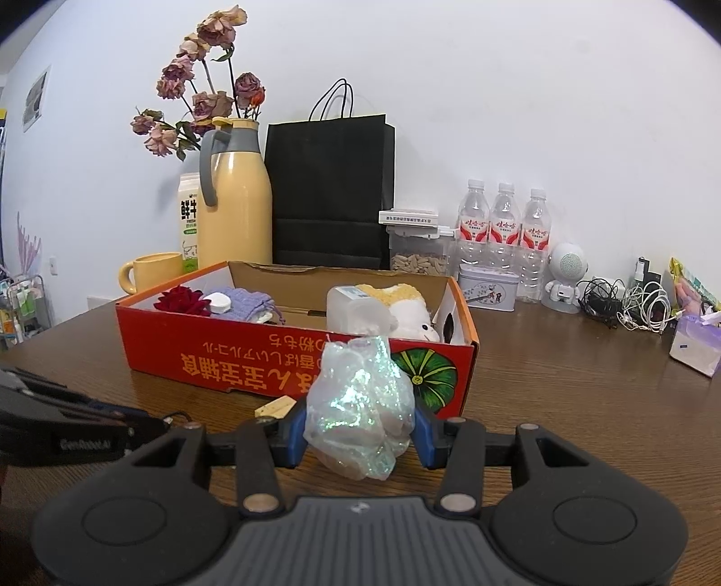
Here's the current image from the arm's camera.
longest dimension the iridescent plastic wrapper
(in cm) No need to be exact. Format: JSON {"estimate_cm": 6}
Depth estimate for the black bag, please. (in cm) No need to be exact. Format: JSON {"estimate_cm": 57}
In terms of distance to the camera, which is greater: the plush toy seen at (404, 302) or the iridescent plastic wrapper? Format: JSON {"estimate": "plush toy"}
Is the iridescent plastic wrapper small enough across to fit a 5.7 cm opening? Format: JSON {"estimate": true}
